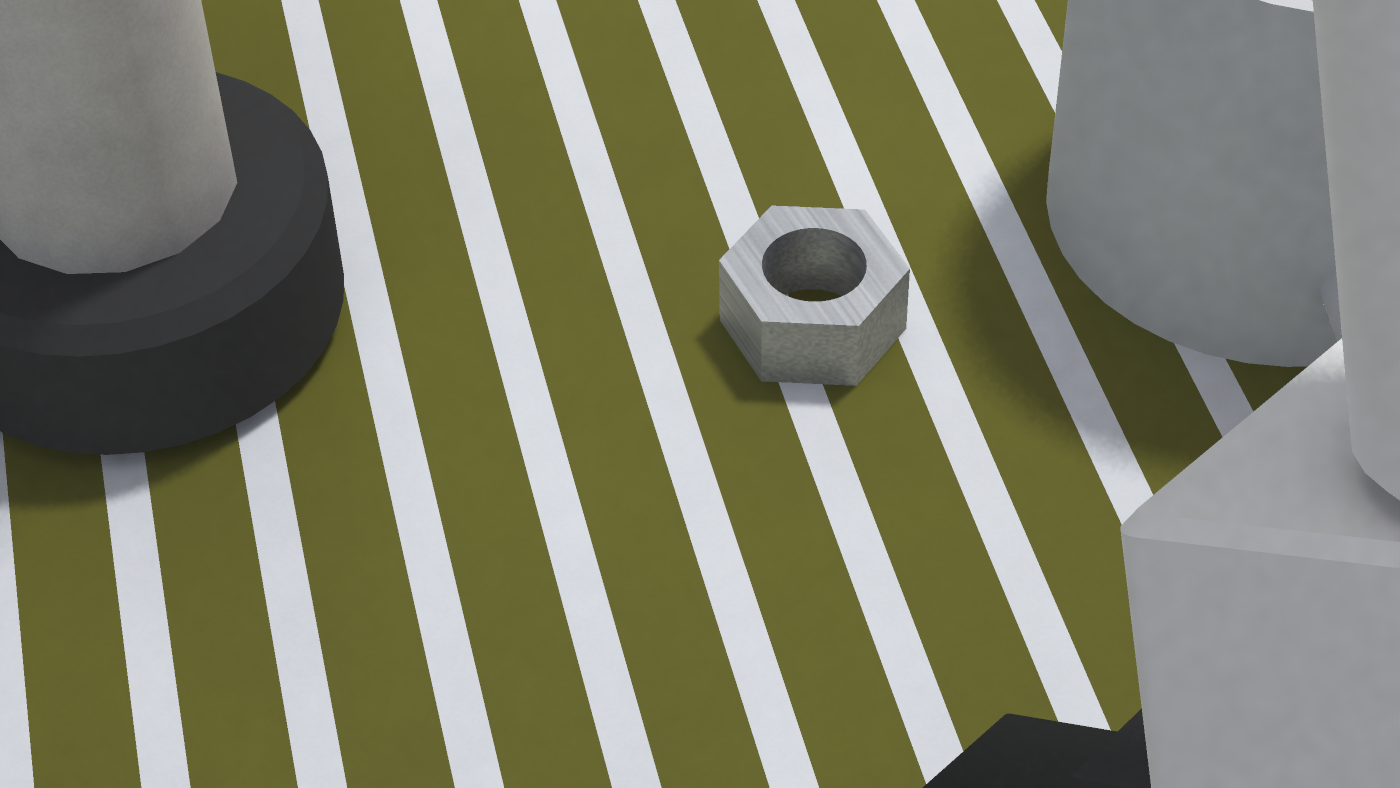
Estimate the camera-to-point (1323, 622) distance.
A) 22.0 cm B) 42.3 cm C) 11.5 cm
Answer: A) 22.0 cm
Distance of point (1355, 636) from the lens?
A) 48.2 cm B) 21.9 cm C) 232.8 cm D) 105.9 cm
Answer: B) 21.9 cm
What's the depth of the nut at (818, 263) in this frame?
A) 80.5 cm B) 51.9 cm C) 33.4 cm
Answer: B) 51.9 cm
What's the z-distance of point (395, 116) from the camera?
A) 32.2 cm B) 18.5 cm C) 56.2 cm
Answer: C) 56.2 cm
